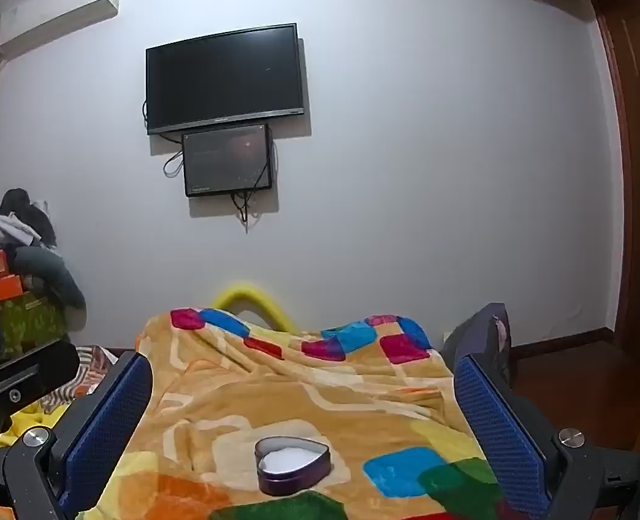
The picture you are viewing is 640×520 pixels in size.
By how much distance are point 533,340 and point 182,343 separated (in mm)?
1747

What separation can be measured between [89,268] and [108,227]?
0.832 ft

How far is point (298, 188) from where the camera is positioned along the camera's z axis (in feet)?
5.34

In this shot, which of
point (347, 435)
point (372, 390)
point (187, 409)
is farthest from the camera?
point (372, 390)

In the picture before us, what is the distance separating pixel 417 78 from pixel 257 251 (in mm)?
1078

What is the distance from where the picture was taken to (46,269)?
1486 millimetres

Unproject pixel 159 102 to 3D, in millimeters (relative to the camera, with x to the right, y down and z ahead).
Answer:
(-712, -703, 1480)

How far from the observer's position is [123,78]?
1526 millimetres

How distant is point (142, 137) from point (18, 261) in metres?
0.85

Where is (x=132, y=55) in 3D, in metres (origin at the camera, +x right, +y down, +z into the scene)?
(-0.912, -1.011, 1.507)

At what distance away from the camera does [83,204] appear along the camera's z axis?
1629mm

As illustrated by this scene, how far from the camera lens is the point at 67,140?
1.57 metres

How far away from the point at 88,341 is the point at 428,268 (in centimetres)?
179.6

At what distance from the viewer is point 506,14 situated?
57.83 inches

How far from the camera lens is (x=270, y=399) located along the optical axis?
59.4cm

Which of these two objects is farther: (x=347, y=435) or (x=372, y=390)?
(x=372, y=390)

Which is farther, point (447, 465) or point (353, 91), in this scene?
point (353, 91)

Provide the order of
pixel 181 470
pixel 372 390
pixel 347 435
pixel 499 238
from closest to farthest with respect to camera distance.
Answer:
1. pixel 181 470
2. pixel 347 435
3. pixel 372 390
4. pixel 499 238

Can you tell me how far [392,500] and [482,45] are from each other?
1873 millimetres

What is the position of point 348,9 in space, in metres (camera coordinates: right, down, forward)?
(0.148, -1.158, 1.480)

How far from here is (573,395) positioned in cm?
136.1

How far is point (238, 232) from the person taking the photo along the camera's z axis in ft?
5.45
